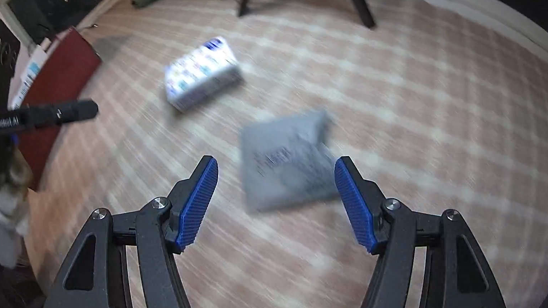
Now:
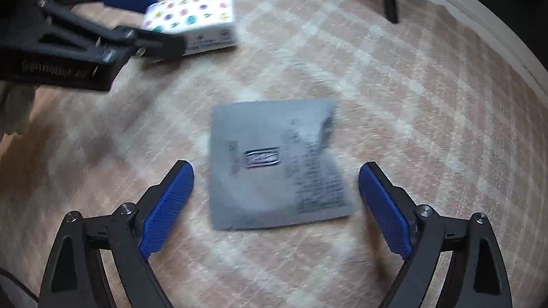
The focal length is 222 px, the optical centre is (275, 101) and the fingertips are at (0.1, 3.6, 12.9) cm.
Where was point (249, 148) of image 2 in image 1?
[267, 153]
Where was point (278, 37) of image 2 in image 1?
[276, 65]
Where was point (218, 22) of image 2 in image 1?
[225, 66]
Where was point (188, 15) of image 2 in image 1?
[200, 67]
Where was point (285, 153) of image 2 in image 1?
[292, 152]
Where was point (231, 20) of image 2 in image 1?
[235, 62]
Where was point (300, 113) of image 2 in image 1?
[298, 122]
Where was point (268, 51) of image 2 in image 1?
[271, 78]
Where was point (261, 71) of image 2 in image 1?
[268, 95]
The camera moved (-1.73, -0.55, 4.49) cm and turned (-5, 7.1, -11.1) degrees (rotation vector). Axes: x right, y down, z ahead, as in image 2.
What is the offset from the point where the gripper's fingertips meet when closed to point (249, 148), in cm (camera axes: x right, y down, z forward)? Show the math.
Match in image 1: (267, 153)
Lens distortion: small
Without the rotation = (267, 153) rotated by (5, -7.1, 11.1) degrees = (232, 128)
Parallax in y = 128 − 148 = -20 px
Pixels from centre = 128 − 101 = 27 px
Depth = (focal length × move down − pixels from centre × move ahead) / parallax = (222 × (-0.55) − 27 × 4.49) / (-20) = (-122.1 − 121.23) / (-20) = -243.33 / (-20) = 12.2 cm
Right of the camera = (x − centre x) × depth / focal length = (249 − 275) × 12.2 / 222 = -1.4 cm
Down from the camera = (y − centre y) × depth / focal length = (148 − 101) × 12.2 / 222 = 2.6 cm
From the fingertips = (right, down, depth) − fingertips = (-1.4, 2.6, 12.2) − (0.1, 3.6, 12.9) = (-1.5, -1.0, -0.7) cm
Is that point where the fingertips would close? maybe
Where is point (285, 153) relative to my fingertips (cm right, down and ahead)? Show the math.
Match in image 1: (292, 152)
Lens distortion: small
Without the rotation = (292, 152) rotated by (5, -7.1, 11.1) degrees = (256, 132)
Parallax in x = 256 − 285 = -29 px
Pixels from centre = 256 − 275 = -19 px
Depth = (focal length × move right − pixels from centre × move ahead) / parallax = (222 × (-1.73) − (-19) × 4.49) / (-29) = (-384.06 − (-85.31)) / (-29) = -298.75 / (-29) = 10.3 cm
Right of the camera = (x − centre x) × depth / focal length = (285 − 275) × 10.3 / 222 = 0.5 cm
Down from the camera = (y − centre y) × depth / focal length = (153 − 101) × 10.3 / 222 = 2.4 cm
From the fingertips = (right, down, depth) − fingertips = (0.5, 2.4, 10.3) − (0.1, 3.6, 12.9) = (0.4, -1.2, -2.6) cm
Is that point where the fingertips would close? no
